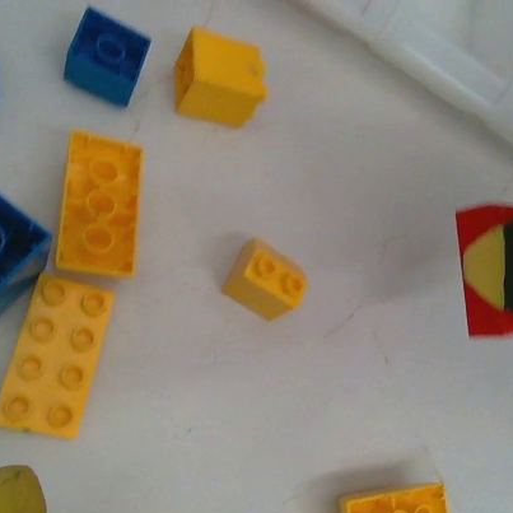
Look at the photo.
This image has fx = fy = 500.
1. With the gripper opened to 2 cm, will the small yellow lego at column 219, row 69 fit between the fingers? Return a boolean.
False
